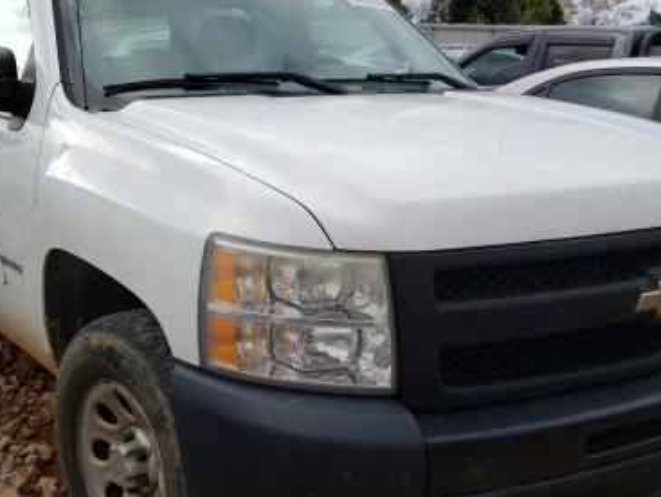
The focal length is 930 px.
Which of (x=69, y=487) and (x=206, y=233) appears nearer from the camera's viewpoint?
(x=206, y=233)

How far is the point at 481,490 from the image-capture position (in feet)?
6.52

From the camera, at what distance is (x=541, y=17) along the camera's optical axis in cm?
4395

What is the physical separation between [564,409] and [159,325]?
100 cm

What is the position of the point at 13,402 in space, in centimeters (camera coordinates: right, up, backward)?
(-139, -68, -401)

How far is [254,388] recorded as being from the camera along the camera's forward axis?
1.98 meters

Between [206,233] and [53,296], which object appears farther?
[53,296]

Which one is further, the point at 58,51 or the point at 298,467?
the point at 58,51

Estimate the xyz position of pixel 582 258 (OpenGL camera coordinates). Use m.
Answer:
(0.57, -0.02, -2.13)

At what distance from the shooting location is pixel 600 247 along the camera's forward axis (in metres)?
2.14

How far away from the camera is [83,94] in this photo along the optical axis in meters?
2.83

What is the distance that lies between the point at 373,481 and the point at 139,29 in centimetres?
183

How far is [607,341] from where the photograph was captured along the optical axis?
219 centimetres

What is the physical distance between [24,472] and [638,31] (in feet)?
21.5

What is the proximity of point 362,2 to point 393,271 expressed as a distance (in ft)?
7.09

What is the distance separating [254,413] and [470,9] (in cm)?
4667

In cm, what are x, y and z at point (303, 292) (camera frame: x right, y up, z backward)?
(-6, -9, -198)

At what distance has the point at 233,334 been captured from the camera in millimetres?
2009

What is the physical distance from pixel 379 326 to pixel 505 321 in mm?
279

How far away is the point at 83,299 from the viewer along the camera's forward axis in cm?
284

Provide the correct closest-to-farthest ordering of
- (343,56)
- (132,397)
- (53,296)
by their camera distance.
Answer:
(132,397)
(53,296)
(343,56)

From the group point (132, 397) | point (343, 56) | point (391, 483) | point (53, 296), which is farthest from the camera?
point (343, 56)

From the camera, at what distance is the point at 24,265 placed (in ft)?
9.65
